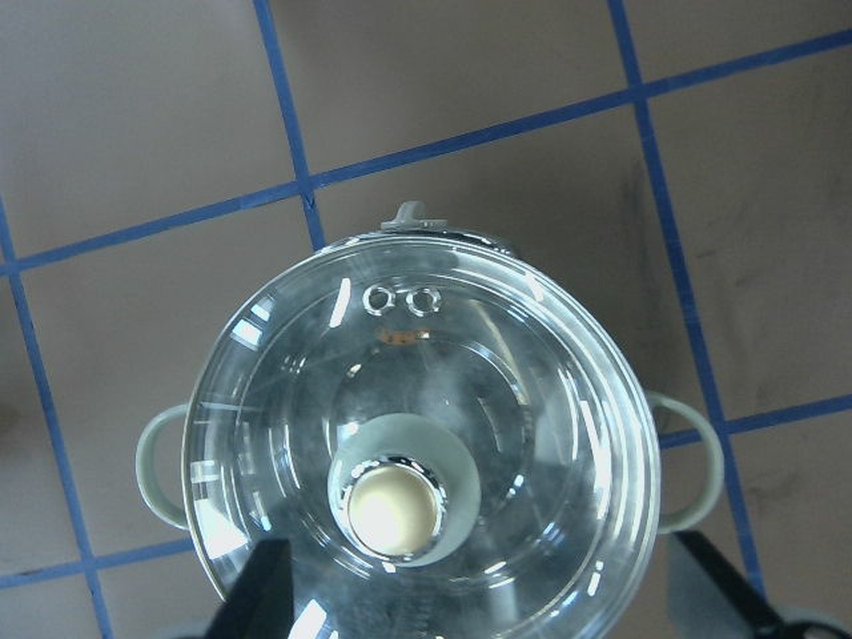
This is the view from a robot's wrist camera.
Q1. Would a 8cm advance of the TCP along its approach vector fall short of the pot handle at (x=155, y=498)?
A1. yes

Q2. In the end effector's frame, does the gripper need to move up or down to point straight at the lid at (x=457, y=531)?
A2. down

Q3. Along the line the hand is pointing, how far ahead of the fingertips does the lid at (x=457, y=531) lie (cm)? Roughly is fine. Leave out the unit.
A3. 11

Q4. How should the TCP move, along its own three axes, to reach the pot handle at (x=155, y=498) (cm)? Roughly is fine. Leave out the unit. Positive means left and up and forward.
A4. (+17, -6, +18)

